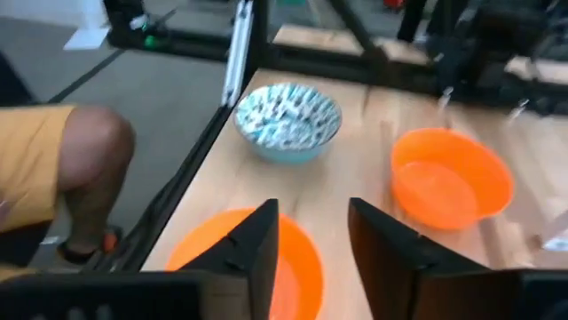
Prompt: Could you tell me whether the orange bowl @ 453,179 would fit into a gap 0.2 m wide? Answer yes or no.
Response: Yes.

